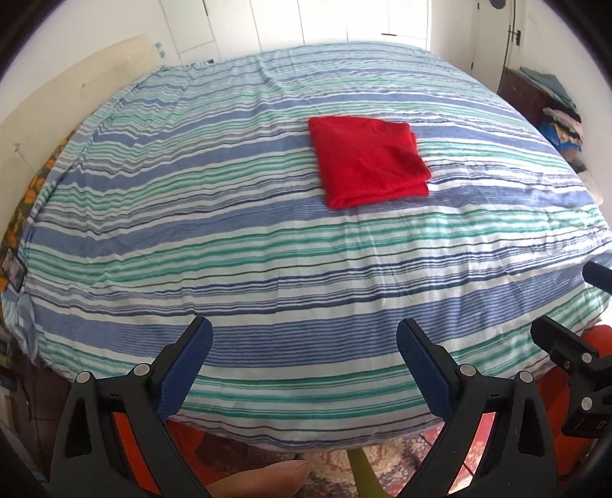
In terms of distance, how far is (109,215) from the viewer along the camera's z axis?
481 millimetres

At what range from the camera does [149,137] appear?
25.22 inches

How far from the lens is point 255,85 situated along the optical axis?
80.4cm

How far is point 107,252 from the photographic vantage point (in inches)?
17.27

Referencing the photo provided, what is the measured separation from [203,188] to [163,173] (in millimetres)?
182

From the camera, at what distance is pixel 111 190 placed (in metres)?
0.509

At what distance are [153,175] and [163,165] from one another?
0.043m

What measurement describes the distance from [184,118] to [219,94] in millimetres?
209

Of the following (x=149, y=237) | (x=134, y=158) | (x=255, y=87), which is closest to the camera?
(x=149, y=237)

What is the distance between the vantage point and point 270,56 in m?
1.029

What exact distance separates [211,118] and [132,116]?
16.34 inches

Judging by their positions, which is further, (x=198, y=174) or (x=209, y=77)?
(x=209, y=77)

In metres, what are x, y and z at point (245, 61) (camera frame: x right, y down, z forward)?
(-0.370, -1.163, 1.033)

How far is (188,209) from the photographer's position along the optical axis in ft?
1.548

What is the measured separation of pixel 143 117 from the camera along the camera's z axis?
2.225 feet

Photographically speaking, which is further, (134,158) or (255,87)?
(255,87)

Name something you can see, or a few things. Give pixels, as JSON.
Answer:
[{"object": "striped bed", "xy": [230, 268]}, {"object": "red cloth", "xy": [368, 161]}]

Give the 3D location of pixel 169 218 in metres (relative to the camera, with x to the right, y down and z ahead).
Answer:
(-0.313, -0.084, 0.467)
